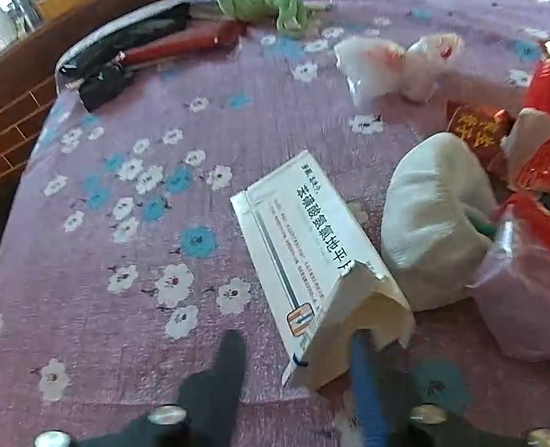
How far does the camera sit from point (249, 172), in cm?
Point (249, 172) sits about 24.0 cm away.
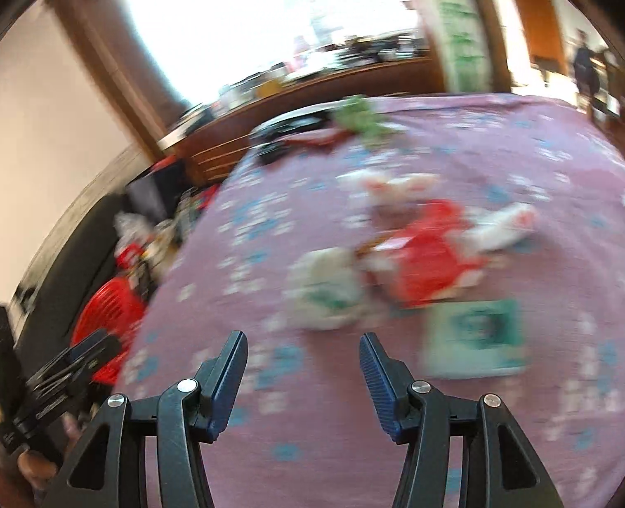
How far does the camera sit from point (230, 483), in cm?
Point (230, 483) sits about 13.6 cm away.
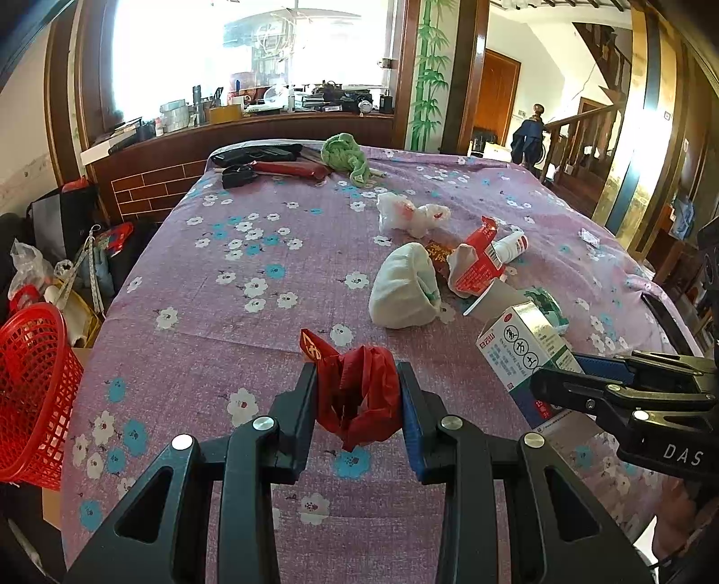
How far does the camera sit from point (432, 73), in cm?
Point (432, 73) sits about 74.9 cm away.
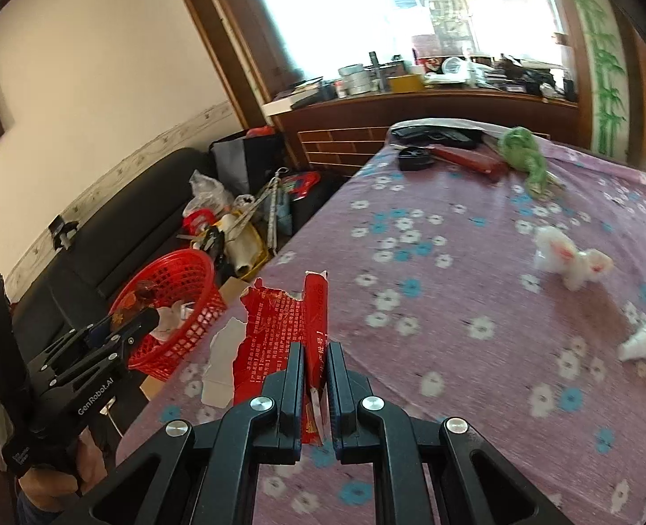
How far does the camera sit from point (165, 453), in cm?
Point (165, 453) sits about 4.7 cm away.
